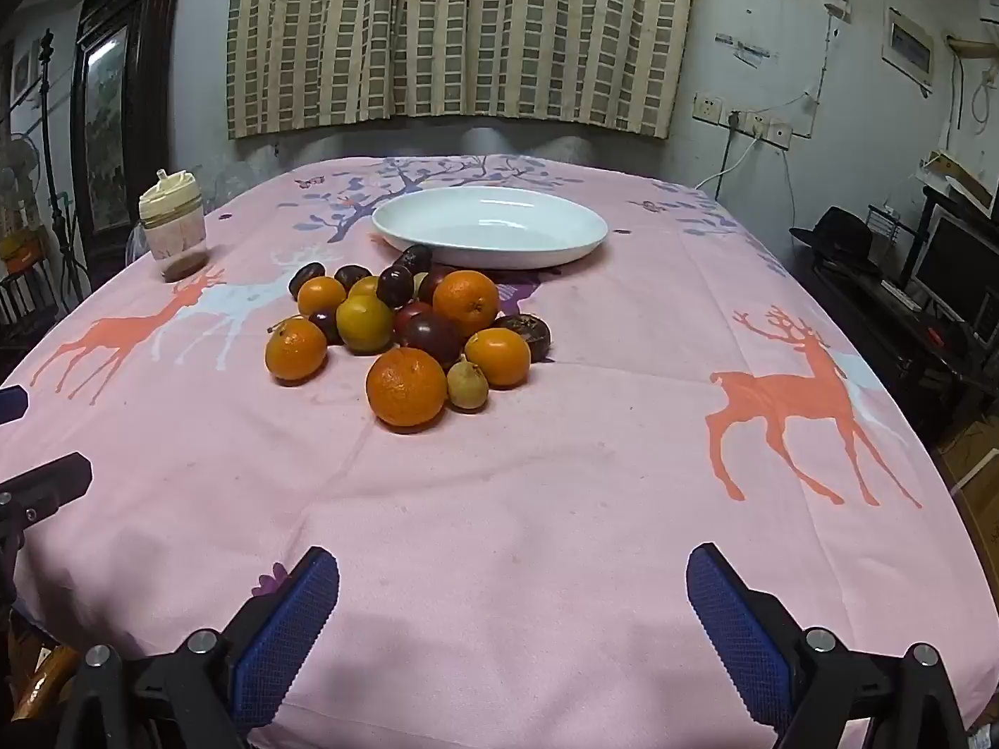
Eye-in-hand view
Q: The orange at (407,391) remains still. In the picture, must the white oval ceramic dish at (470,225) travel down or up to get to it?
A: down
Q: Would the gripper, opening to 2 cm, be too small for the orange at (407,391)?
A: yep
Q: Toward the white oval ceramic dish at (470,225): does the orange at (407,391) go closer to the camera or farther from the camera?
A: farther
